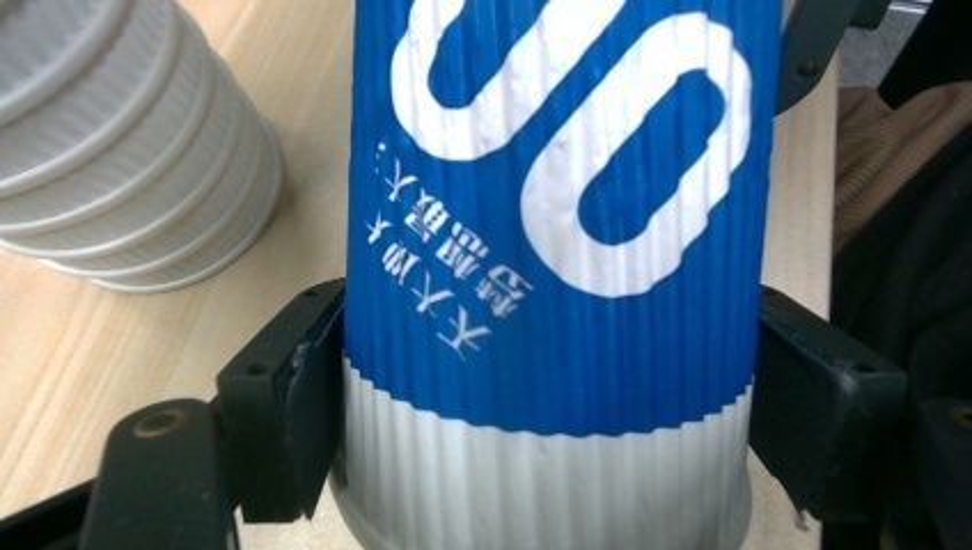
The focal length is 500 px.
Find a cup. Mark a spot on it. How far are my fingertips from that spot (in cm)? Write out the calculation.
Where the fingertips would meet: pixel (528, 308), depth ≈ 11.4 cm
Cup: pixel (551, 276), depth ≈ 5.2 cm
Ahead = object depth - fingertip depth = 5.2 - 11.4 = -6.2 cm
Right of the fingertips ≈ -0.3 cm
Down from the fingertips ≈ -0.7 cm
Total distance = √(ahead² + right² + down²) = √((-6.2)² + (-0.3)² + (-0.7)²) = 6.2 cm
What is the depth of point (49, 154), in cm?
10.0
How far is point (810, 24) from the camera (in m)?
0.084
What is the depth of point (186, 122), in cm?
12.2
